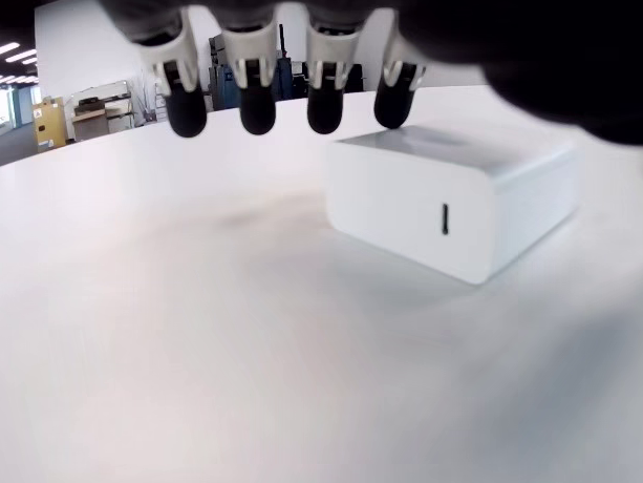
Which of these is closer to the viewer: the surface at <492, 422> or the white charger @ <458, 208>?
The surface at <492, 422>
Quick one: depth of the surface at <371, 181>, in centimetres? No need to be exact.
16 centimeters
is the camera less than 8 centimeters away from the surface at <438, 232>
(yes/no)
No
